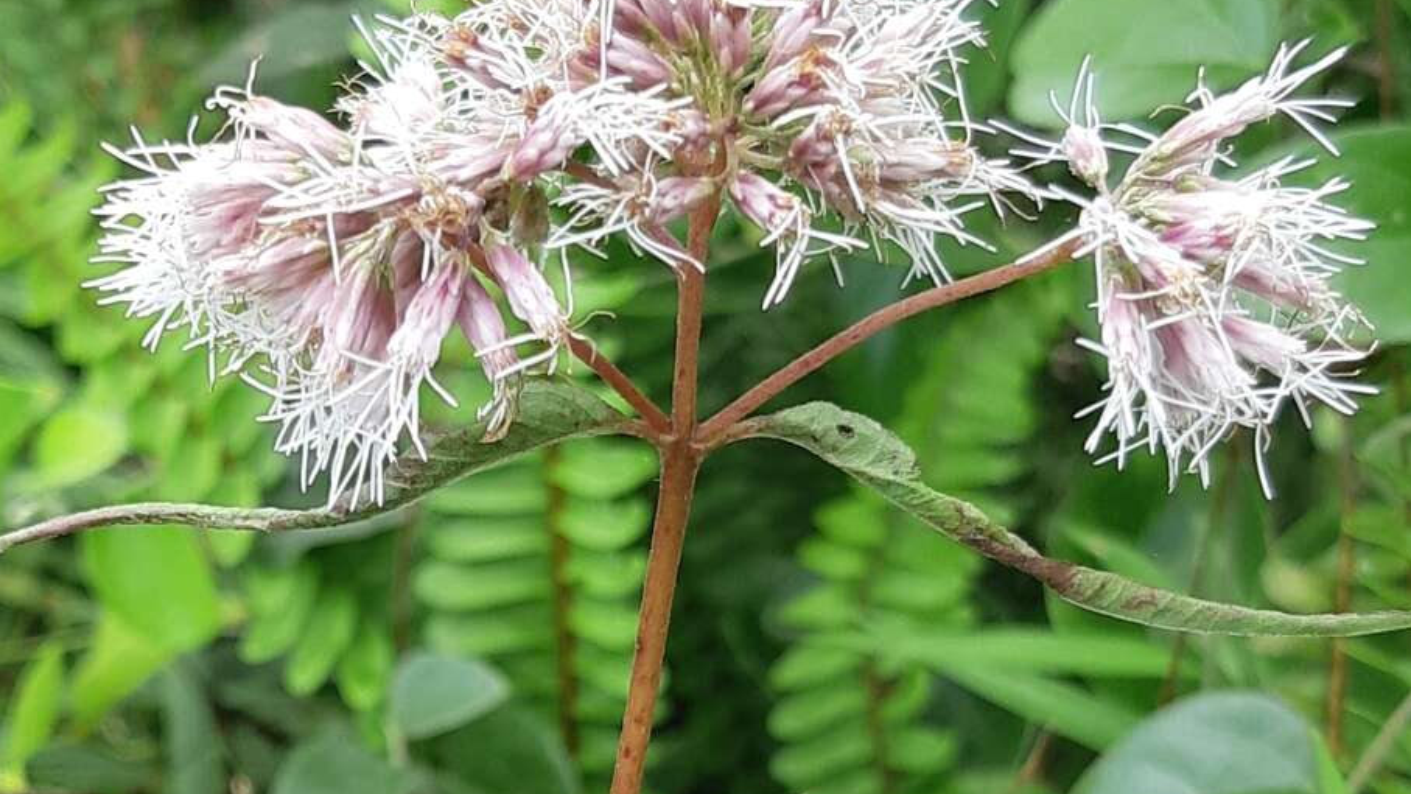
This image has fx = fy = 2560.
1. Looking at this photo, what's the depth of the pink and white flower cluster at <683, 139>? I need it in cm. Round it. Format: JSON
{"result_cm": 18}
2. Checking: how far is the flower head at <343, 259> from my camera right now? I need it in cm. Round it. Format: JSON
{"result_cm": 19}
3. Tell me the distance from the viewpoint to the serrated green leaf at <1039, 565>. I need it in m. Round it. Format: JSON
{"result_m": 0.17}
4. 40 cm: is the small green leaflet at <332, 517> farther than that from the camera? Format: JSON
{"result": false}
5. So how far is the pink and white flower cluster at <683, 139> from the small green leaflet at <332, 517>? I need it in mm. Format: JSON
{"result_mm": 39}
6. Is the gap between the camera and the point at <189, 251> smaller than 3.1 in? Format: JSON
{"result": false}
